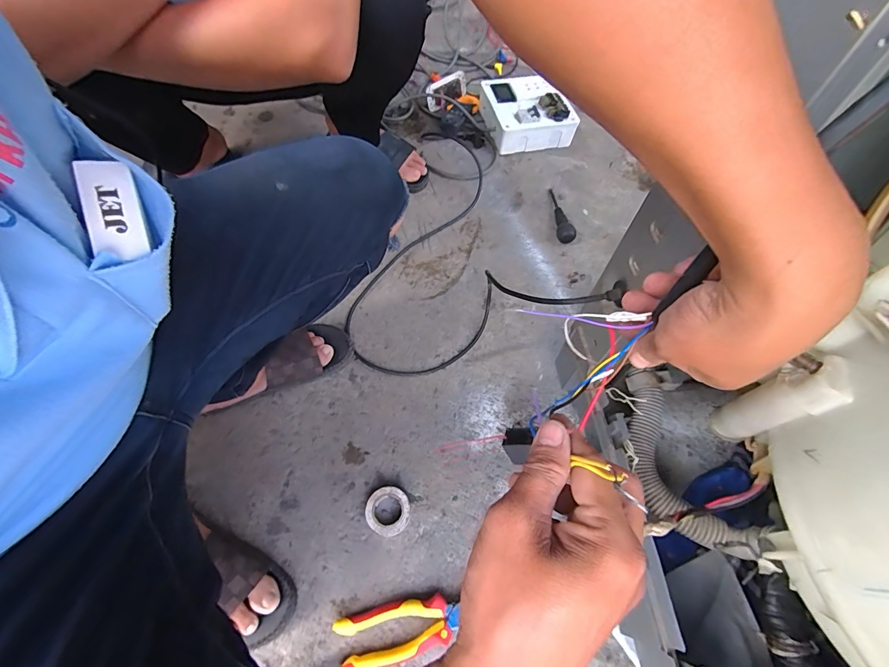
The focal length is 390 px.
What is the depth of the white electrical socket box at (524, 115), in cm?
92.5
